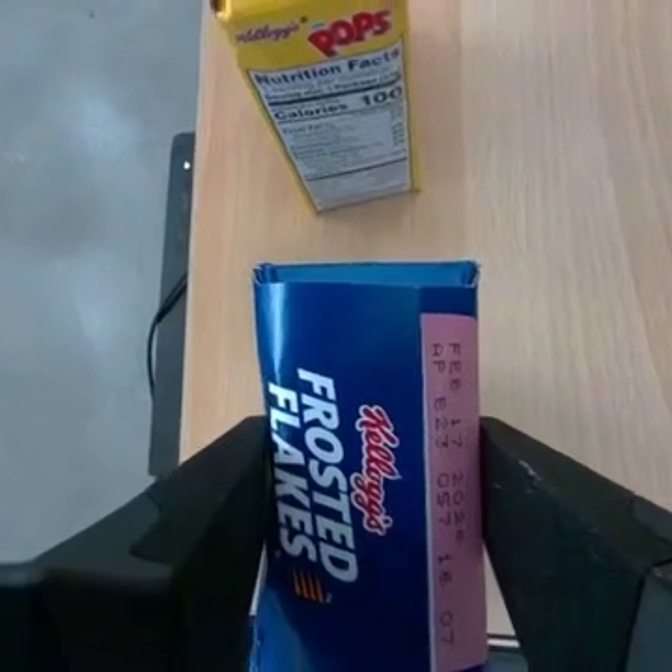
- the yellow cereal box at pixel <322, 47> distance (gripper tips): 87 mm
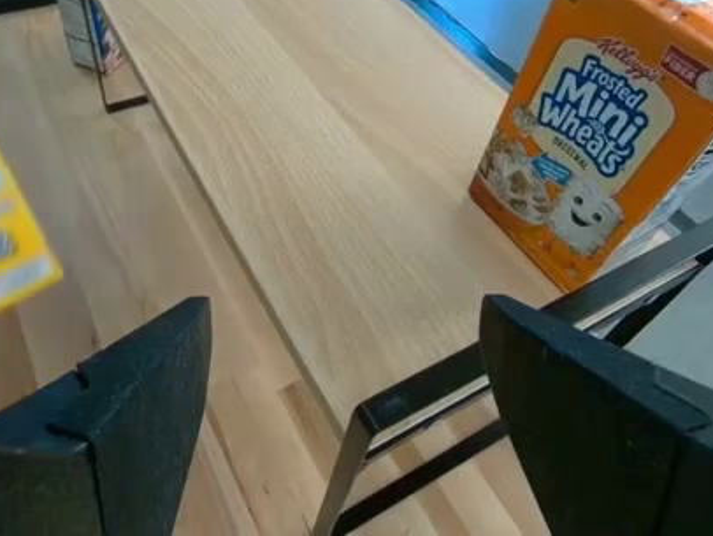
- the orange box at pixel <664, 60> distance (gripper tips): 148 mm
